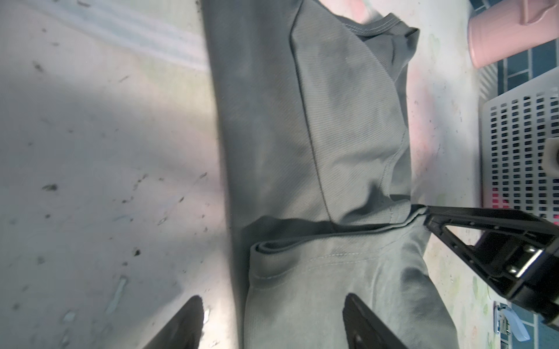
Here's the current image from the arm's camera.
<question>From fingertips to the dark grey t-shirt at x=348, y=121, what's the distance?</question>
<answer>about 129 mm</answer>
